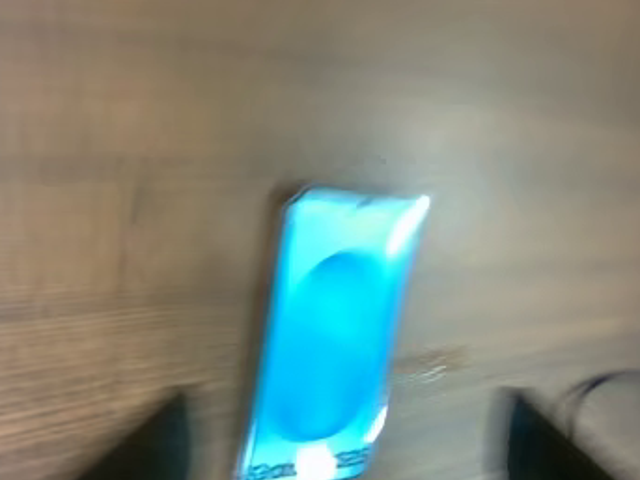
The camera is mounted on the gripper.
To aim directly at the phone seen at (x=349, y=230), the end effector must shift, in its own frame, down.
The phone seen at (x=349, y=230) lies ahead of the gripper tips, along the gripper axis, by 168 millimeters.
